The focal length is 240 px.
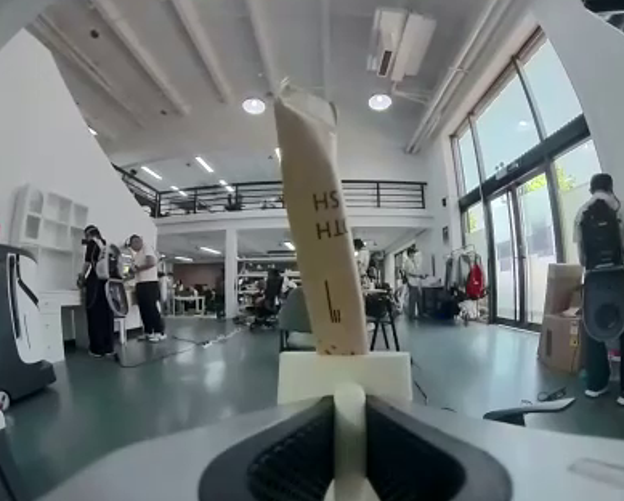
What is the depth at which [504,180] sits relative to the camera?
11.037 feet

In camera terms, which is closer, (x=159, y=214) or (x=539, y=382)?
(x=539, y=382)

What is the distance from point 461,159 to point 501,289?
3341mm

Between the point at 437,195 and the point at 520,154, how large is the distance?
2.77 metres

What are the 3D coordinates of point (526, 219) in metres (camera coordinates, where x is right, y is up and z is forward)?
(3.326, 0.588, 2.936)

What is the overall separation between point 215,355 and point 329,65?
21.329ft

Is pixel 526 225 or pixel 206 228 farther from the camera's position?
pixel 206 228

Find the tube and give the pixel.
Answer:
(318, 220)

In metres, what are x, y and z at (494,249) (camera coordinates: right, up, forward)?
(3.361, 0.089, 3.736)

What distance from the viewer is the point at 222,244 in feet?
23.09

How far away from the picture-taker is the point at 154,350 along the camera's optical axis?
9.035 feet

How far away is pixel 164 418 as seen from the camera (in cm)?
117.8

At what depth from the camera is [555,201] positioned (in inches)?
91.25

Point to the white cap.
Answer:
[342, 374]

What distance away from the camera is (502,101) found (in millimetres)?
3329

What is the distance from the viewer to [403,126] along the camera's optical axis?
21.787 ft

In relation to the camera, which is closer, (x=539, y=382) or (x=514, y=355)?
(x=539, y=382)

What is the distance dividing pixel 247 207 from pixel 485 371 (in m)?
6.64

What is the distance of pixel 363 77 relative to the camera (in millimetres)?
5482
